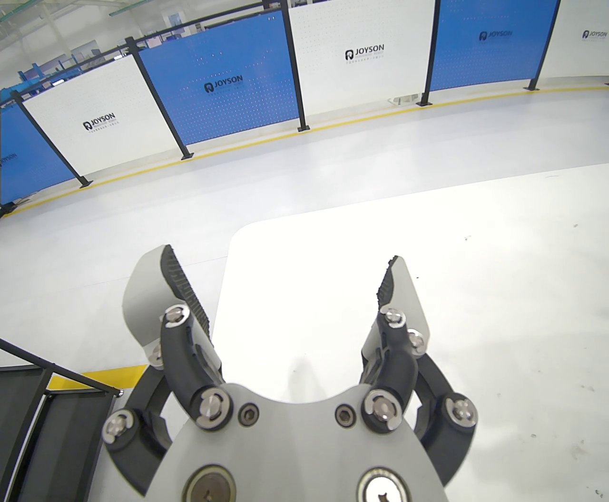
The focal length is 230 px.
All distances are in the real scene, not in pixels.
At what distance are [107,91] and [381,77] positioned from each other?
8.995 ft

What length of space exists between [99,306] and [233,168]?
1.598 m

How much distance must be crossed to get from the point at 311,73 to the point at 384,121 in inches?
35.50

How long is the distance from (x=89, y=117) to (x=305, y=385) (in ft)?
10.557

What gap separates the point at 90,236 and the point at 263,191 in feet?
5.151

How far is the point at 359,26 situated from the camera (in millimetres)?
1963

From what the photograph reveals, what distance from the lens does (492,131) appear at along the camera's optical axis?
1.925m

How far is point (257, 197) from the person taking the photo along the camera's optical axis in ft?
5.929

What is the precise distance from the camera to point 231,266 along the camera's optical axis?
1.235 feet

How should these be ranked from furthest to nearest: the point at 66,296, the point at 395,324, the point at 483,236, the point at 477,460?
the point at 66,296, the point at 483,236, the point at 477,460, the point at 395,324

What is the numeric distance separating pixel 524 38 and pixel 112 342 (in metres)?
4.448

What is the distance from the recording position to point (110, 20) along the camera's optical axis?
81.08 inches

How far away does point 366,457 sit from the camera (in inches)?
1.98

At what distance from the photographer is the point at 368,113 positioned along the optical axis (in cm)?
259.4

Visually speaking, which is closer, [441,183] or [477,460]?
[477,460]

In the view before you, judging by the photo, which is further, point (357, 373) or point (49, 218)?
point (49, 218)

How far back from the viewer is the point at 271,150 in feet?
7.741

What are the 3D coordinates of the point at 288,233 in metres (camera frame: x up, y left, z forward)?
(0.040, 0.013, 0.400)

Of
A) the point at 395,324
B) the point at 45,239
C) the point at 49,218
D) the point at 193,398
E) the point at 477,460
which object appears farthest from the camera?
the point at 49,218

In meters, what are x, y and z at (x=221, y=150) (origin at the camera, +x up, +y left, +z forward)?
(1.234, 0.869, 2.612)

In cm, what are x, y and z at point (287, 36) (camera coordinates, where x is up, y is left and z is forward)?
(201.9, 8.5, 197.8)

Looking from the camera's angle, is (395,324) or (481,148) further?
(481,148)

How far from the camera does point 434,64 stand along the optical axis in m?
2.239
